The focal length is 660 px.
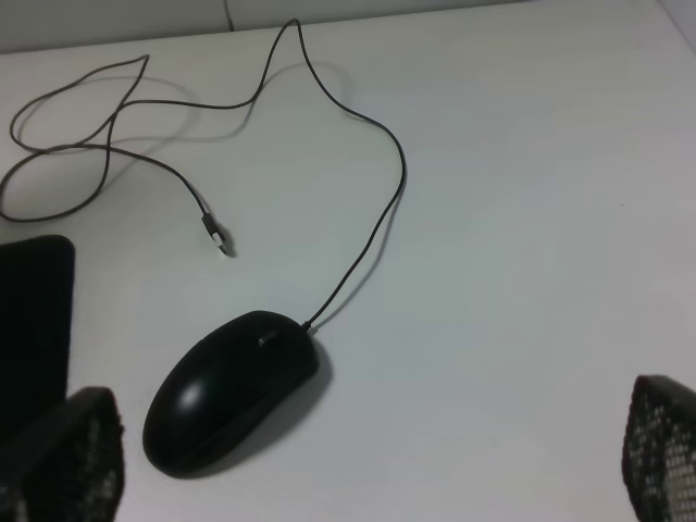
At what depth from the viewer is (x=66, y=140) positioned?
0.560 m

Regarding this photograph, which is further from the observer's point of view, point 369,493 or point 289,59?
point 289,59

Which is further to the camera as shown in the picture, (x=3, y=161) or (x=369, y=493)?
(x=3, y=161)

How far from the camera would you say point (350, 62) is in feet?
2.015

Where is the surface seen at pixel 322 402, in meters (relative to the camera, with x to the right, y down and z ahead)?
(-0.017, 0.085, 0.401)

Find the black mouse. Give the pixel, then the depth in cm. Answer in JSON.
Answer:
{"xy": [234, 389], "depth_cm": 36.8}

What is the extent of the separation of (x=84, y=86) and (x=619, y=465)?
530 mm

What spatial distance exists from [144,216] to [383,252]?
0.184 metres

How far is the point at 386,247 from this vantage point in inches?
18.70

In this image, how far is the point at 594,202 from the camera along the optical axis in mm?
495

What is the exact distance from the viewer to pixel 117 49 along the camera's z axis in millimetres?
639

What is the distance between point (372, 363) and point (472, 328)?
7.0 cm

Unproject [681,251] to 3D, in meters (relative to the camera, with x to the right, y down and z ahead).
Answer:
(0.229, -0.007, 0.464)

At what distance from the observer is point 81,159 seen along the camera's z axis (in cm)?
54.6

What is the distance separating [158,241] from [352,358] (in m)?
0.175

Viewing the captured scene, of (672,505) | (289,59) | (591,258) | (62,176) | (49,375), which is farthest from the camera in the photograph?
(289,59)

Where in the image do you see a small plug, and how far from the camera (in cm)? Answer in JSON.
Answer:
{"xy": [220, 240], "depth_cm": 47.2}

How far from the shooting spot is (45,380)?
0.413 meters

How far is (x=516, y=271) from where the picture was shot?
1.501 feet
